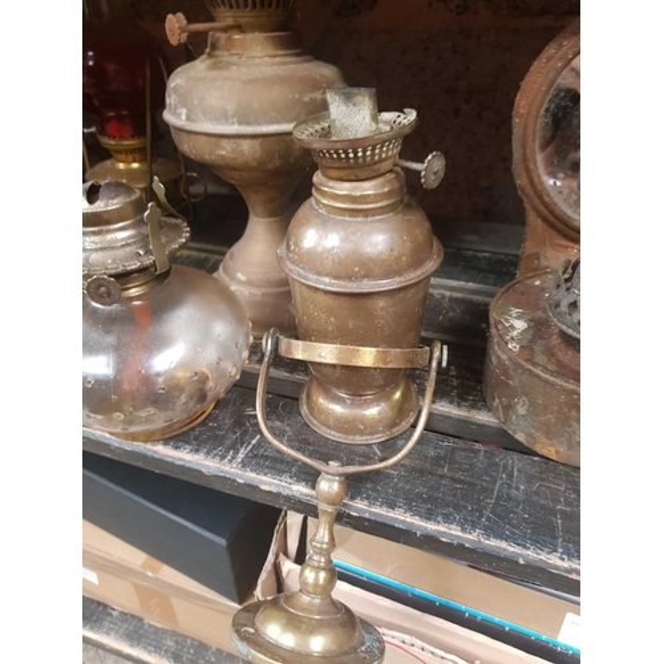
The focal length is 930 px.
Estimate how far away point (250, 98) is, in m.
0.56
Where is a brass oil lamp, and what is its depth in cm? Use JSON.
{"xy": [359, 271], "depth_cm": 49.4}
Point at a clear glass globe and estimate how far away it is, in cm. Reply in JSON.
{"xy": [161, 355], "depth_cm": 53.8}
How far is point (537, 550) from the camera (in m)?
0.50
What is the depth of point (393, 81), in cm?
73.5
